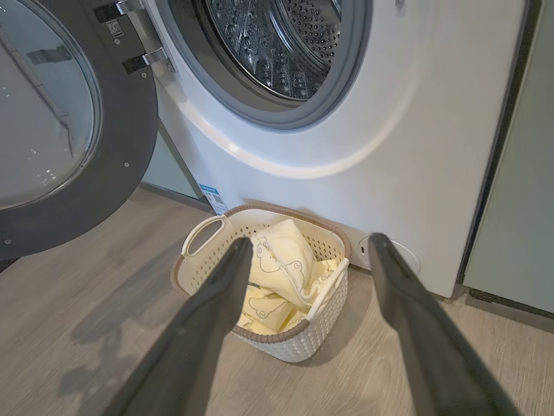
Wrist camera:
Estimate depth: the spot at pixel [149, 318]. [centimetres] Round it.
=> about 66 cm
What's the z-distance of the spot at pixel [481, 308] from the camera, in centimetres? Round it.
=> about 45 cm
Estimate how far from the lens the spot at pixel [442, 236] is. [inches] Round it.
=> about 14 in
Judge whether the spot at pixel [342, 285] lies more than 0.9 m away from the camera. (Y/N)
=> N
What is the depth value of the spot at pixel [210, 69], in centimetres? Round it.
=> about 47 cm
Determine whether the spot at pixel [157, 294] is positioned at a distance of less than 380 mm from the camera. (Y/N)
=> N
